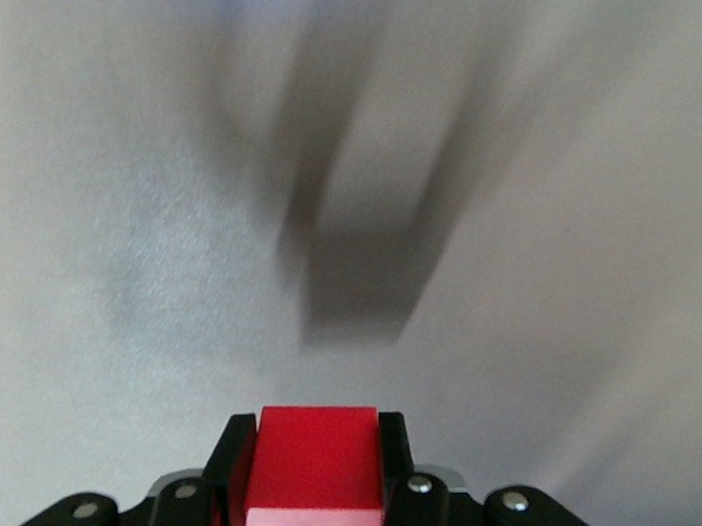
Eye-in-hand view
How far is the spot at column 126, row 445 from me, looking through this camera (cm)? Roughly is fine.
22 cm
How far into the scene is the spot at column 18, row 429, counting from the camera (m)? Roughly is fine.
0.21 m
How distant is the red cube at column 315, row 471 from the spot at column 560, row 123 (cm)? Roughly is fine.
12 cm
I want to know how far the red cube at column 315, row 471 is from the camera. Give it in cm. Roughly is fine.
14 cm
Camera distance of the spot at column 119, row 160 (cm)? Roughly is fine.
15 cm
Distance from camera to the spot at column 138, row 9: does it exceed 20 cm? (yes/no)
no
